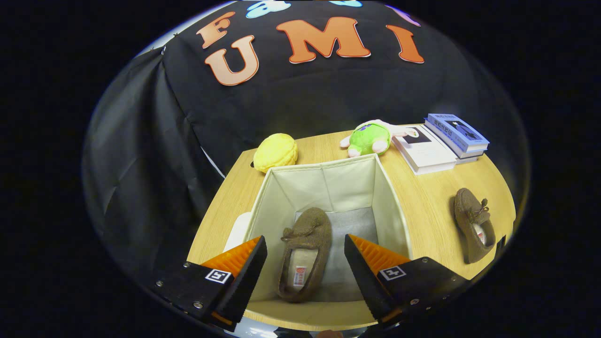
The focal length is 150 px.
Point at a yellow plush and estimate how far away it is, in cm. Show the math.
Position in the image: (276, 154)
Opposite edges: (253, 158), (297, 145)
Size in the image = sqrt((297 - 253)**2 + (158 - 145)**2) = 46 px
True size ~ 15.2 cm
Distance = focal length * true size / size in the image = 150 * 15.2 / 46 = 49.6 cm
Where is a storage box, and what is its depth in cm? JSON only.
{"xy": [341, 186], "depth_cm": 27.1}
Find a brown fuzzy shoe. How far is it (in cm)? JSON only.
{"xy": [307, 238], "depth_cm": 27.3}
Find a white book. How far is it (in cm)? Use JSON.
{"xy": [426, 153], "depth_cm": 35.5}
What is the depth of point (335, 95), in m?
0.594
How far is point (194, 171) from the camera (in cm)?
68.2
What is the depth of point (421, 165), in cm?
33.2
